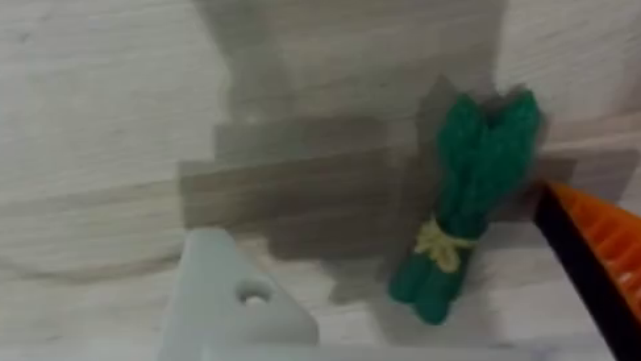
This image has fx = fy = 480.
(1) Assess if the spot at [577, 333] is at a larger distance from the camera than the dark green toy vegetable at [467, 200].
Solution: yep
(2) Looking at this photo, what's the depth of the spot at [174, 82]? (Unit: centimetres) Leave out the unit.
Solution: 15.7
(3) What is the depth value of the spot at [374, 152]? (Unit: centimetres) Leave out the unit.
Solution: 18.0
